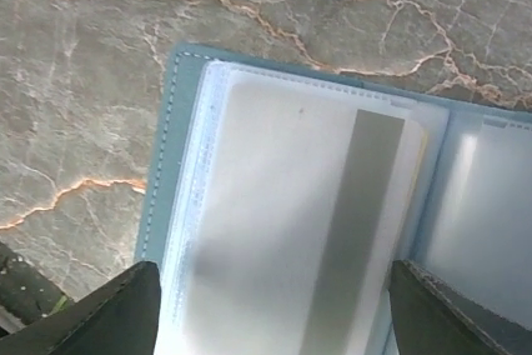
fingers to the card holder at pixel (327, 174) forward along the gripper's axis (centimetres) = 2.4
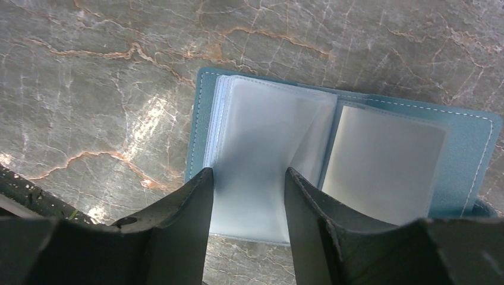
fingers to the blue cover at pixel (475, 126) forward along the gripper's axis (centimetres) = 0.5
